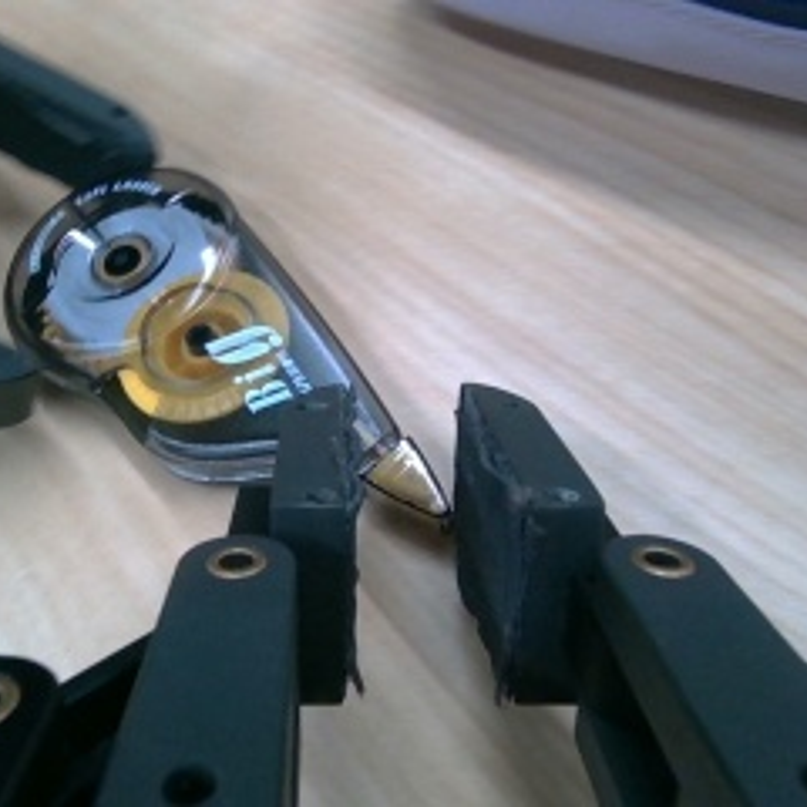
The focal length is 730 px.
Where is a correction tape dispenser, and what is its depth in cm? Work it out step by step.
Location: (159, 314)
Opposite edges: (145, 445), (312, 310)
Apparent size = sqrt((312 - 145)**2 + (445 - 310)**2) = 215 px
Actual size ~ 3.7 cm
Distance from the camera = focal length * actual size / apparent size = 730 * 3.7 / 215 = 12.6 cm
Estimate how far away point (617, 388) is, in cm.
11.7
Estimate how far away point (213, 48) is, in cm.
20.2
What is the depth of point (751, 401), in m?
0.110
